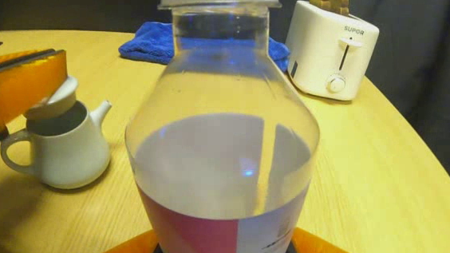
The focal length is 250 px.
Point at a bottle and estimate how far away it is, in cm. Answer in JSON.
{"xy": [222, 134], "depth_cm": 6.6}
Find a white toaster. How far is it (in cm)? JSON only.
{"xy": [332, 38], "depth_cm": 34.0}
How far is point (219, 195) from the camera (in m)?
0.067
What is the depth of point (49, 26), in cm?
55.0
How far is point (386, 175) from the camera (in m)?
0.269
